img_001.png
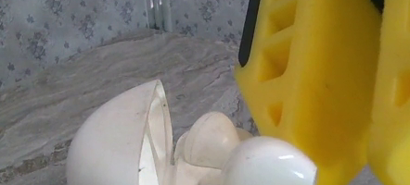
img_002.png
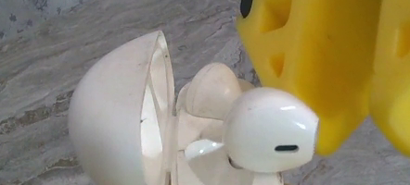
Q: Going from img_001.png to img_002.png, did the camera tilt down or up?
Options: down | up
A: down
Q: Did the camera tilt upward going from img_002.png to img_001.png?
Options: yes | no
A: yes
